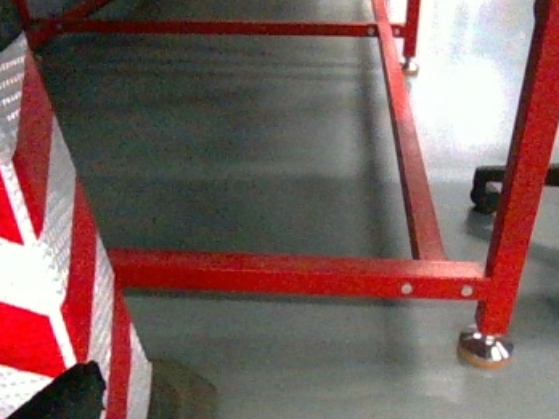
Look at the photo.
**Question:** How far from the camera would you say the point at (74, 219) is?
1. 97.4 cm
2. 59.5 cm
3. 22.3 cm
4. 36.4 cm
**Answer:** 2.

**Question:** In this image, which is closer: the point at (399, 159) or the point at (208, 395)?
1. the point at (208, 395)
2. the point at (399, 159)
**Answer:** 1.

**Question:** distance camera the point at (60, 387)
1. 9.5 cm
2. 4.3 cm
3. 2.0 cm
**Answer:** 1.

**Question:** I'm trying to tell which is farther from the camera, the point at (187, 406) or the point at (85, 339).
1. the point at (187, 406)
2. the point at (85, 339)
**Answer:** 1.

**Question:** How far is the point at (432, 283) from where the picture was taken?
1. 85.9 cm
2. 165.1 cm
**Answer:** 1.

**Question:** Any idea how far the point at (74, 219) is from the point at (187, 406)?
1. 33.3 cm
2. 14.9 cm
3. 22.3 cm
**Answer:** 1.

